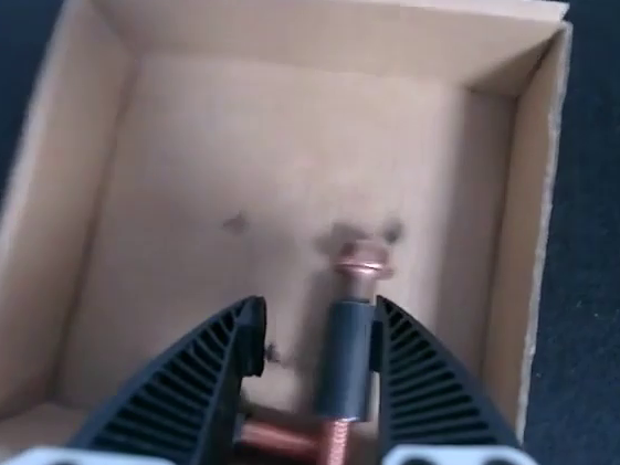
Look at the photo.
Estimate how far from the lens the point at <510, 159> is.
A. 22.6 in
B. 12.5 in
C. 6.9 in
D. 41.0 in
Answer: C. 6.9 in
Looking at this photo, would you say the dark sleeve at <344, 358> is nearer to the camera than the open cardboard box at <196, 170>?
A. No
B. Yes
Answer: B. Yes
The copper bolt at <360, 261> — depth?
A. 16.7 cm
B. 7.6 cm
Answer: A. 16.7 cm
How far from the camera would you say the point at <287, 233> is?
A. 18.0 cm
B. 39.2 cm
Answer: A. 18.0 cm
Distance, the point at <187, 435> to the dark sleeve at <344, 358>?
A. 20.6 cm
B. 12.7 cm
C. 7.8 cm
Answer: C. 7.8 cm
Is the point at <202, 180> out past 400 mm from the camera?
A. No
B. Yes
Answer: A. No
